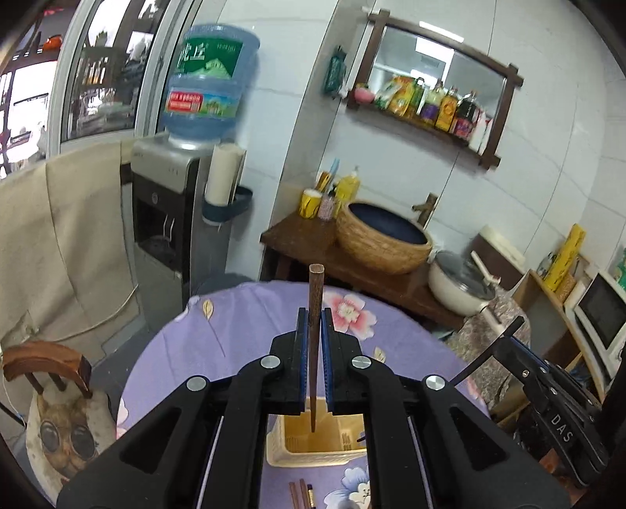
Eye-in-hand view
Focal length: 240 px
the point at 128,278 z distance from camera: 0.83 m.
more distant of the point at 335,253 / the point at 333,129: The point at 333,129.
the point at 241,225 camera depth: 0.92 m.
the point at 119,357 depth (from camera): 0.81 m.
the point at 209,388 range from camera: 0.06 m.
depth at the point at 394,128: 0.94 m.
